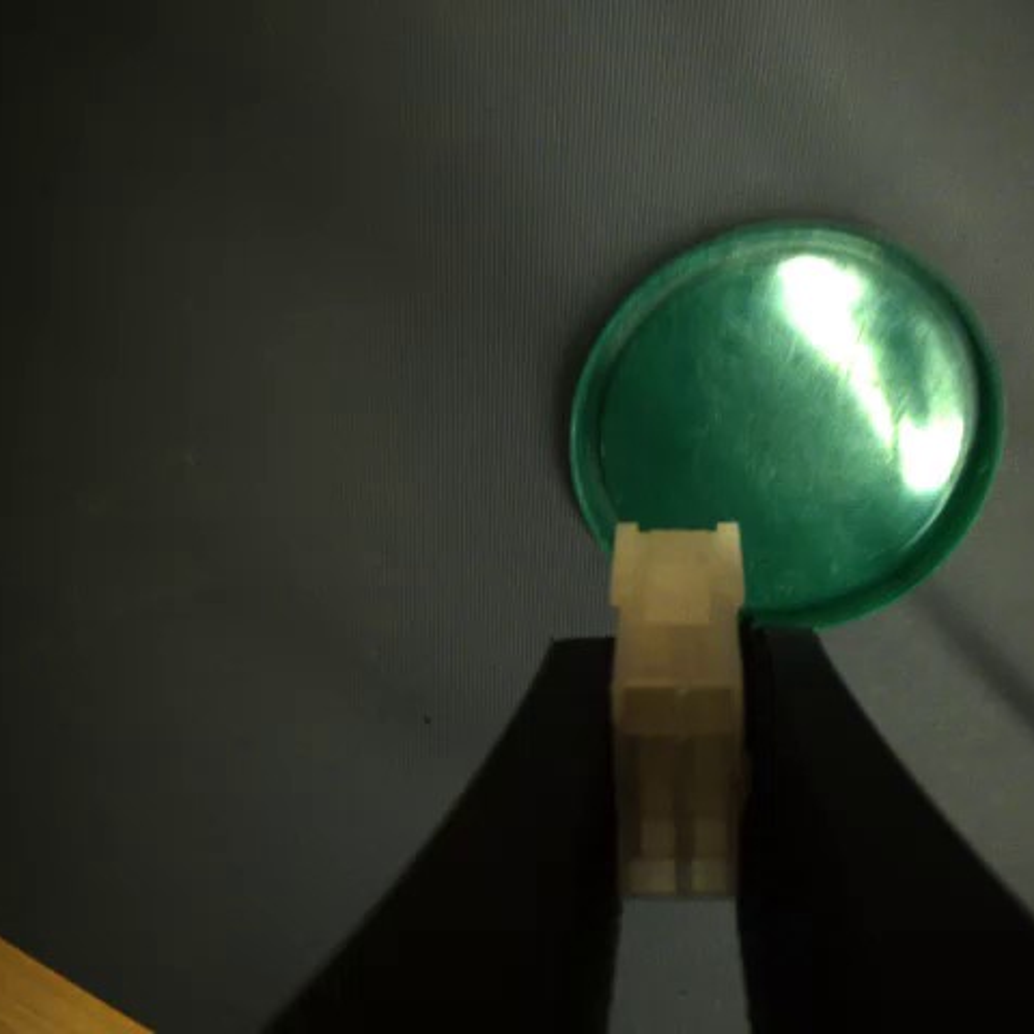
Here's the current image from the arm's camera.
1. Could you estimate how far the green lid @ (787, 416) is from the camera? Round it.
About 0.30 metres.
2. Please work out how wide the white terminal @ (675, 711) is. Round it.
About 0.01 metres.
3. So how far away from us is the white terminal @ (675, 711) in this picture? Round it.
About 0.10 metres.
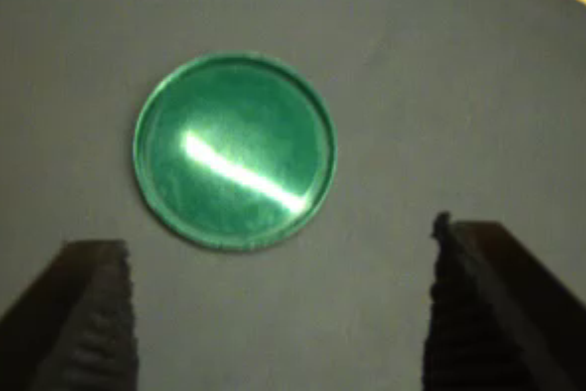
4. Could you estimate how far the green lid @ (233, 153) is from the camera? Round it.
About 0.40 metres.
5. Please work out how wide the green lid @ (233, 153) is. Round it.
About 0.07 metres.
